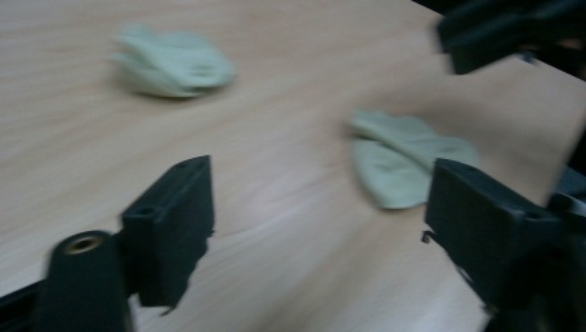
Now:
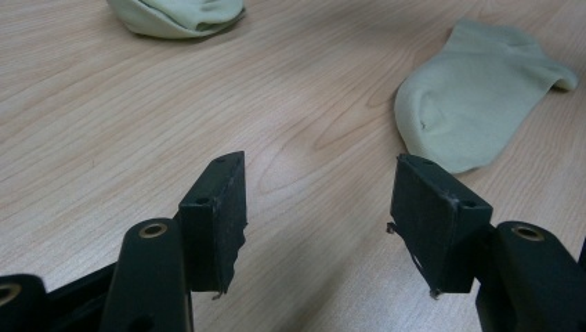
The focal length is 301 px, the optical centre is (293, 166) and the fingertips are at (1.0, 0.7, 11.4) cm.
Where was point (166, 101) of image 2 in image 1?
[152, 150]
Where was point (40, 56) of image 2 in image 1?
[47, 106]
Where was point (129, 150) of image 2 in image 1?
[112, 191]
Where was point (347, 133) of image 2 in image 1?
[312, 184]
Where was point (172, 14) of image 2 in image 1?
[166, 78]
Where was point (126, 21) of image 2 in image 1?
[126, 79]
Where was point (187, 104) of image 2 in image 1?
[170, 153]
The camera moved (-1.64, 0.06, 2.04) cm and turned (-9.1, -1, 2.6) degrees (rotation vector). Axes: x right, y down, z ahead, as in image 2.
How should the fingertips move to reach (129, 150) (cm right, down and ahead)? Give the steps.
Match in image 1: (112, 191)
Lens distortion: small
Corrected for the turn = (112, 191) rotated by (9.1, 1, -2.6) degrees = (120, 151)
Disparity in x = 120 − 129 = -9 px, too small to triangulate
Depth ≈ 14.2 cm
Right of the camera = (x − centre x) × depth / focal length = (129 − 293) × 14.2 / 301 = -7.7 cm
Down from the camera = (y − centre y) × depth / focal length = (150 − 166) × 14.2 / 301 = -0.8 cm
From the fingertips = (right, down, depth) − fingertips = (-7.7, -0.8, 14.2) − (1.0, 0.7, 11.4) = (-8.7, -1.5, 2.8) cm
Is that point where the fingertips would close? no
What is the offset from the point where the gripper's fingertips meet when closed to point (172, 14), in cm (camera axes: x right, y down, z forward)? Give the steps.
Match in image 1: (166, 78)
Lens distortion: small
Corrected for the turn = (166, 78) rotated by (9.1, 1, -2.6) degrees = (160, 30)
Disparity in y = 30 − 14 = 16 px
Pixels from centre = 30 − 166 = -136 px
Depth = (focal length × move down − pixels from centre × move ahead) / disparity = (301 × 0.06 − (-136) × 2.04) / 16 = (18.06 − (-277.44)) / 16 = 295.5 / 16 = 18.5 cm
Right of the camera ≈ -7.5 cm
Down from the camera ≈ -9.5 cm
From the fingertips = (right, down, depth) − fingertips = (-7.5, -9.5, 18.5) − (1.0, 0.7, 11.4) = (-8.5, -10.2, 7.1) cm
Is that point where the fingertips would close? no
